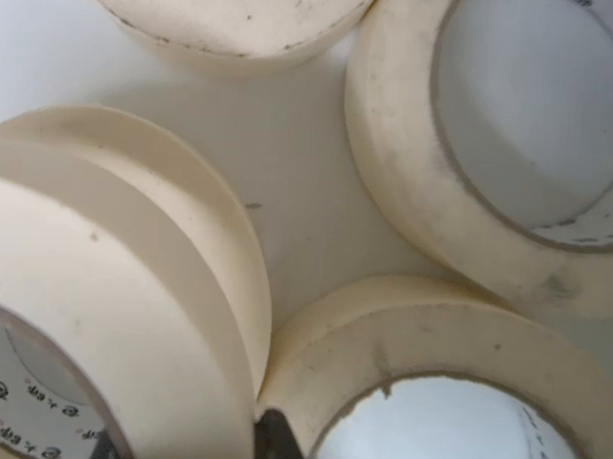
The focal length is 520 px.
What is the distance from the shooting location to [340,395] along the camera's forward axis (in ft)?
0.509

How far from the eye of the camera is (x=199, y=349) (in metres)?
0.078

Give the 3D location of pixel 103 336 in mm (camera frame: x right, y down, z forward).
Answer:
(-30, 15, 76)

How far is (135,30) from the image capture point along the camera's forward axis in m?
0.140

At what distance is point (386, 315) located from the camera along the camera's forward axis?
155 millimetres

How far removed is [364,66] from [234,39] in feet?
0.124

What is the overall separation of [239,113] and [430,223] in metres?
0.071

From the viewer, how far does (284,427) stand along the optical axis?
96mm

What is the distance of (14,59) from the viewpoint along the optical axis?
0.546 feet

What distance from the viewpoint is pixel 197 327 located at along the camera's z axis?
0.079 m

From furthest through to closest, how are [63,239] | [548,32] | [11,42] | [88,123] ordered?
[548,32]
[11,42]
[88,123]
[63,239]

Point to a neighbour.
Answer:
(457, 351)

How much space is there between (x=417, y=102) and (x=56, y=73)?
4.80 inches

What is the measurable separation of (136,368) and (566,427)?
126 millimetres

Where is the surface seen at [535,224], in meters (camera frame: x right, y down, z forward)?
(0.073, -0.003, 0.195)

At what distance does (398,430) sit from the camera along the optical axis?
0.197 metres

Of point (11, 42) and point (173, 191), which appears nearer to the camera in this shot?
point (173, 191)
